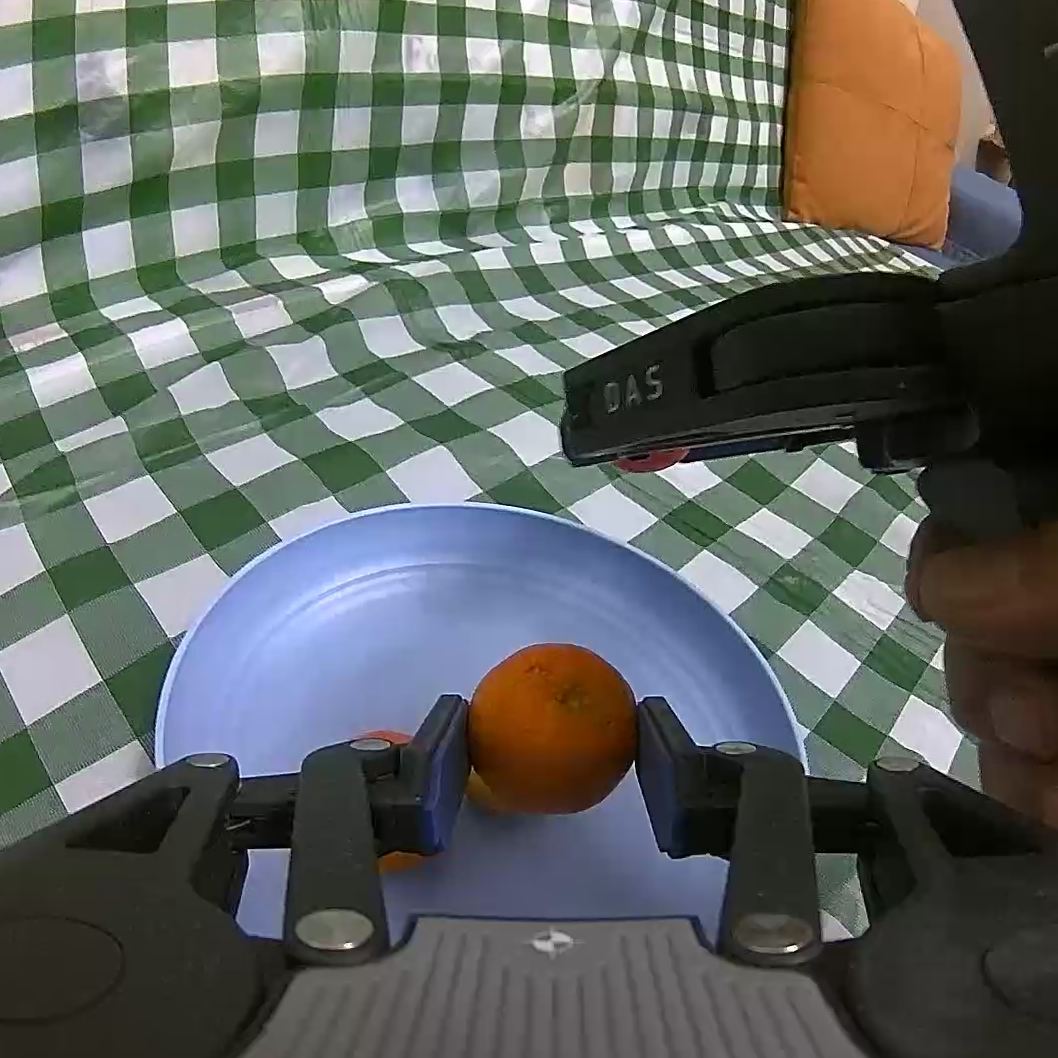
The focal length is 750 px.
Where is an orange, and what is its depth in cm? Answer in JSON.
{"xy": [553, 727], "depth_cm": 13.8}
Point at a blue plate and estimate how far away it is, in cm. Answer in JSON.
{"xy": [397, 606], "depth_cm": 26.2}
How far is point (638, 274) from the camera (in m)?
0.59
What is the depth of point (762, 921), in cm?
6.0
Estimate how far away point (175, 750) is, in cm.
17.9
